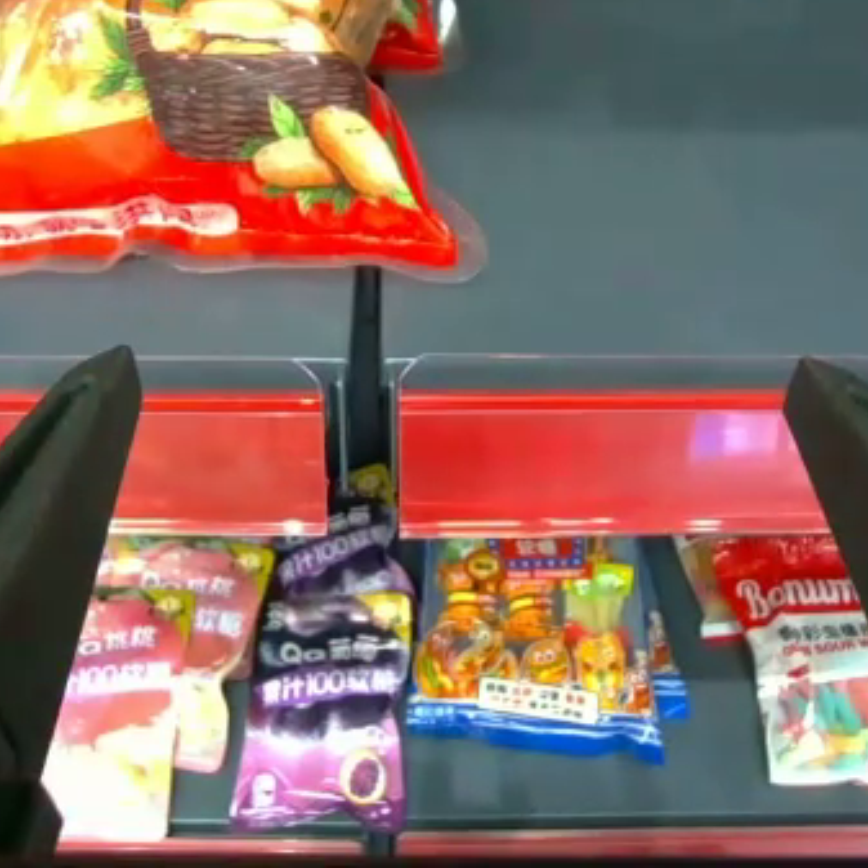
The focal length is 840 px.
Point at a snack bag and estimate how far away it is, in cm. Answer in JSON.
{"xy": [537, 658], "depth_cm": 56.5}
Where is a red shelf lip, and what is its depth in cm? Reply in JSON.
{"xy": [529, 464], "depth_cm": 22.3}
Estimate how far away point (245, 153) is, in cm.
24.0
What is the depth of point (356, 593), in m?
0.596
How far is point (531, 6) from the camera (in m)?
0.379
